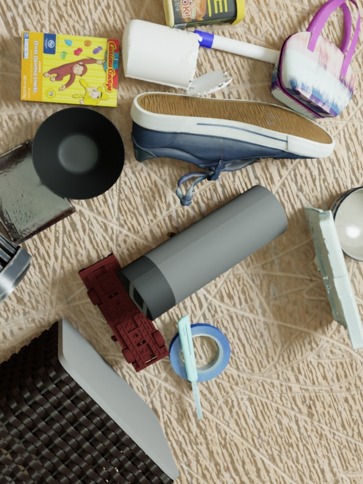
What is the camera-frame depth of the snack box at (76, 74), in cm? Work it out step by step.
Edge pixels: (21, 67), (118, 67)
True size parallel to the image plane: about 13.3 cm
Size in pixels = 118 - 21 = 97 px
Focal length: about 620 px
Distance from the camera = focal length * true size / size in pixels = 620 * 13.3 / 97 = 85.0 cm
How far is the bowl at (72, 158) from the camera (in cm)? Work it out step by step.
Edge pixels: (31, 152), (124, 152)
True size parallel to the image plane: about 13.0 cm
Size in pixels = 124 - 31 = 93 px
Distance from the camera = focal length * true size / size in pixels = 620 * 13.0 / 93 = 86.7 cm
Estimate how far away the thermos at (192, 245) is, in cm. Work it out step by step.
Edge pixels: (130, 298), (279, 201)
True size parallel to the image plane: about 24.8 cm
Size in pixels = sqrt((279 - 130)^2 + (298 - 201)^2) = 178 px
Distance from the camera = focal length * true size / size in pixels = 620 * 24.8 / 178 = 86.4 cm
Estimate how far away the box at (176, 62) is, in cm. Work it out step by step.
Edge pixels: (122, 47), (231, 78)
True size parallel to the image plane: about 15.5 cm
Size in pixels = sqrt((231 - 122)^2 + (78 - 47)^2) = 113 px
Distance from the camera = focal length * true size / size in pixels = 620 * 15.5 / 113 = 85.0 cm
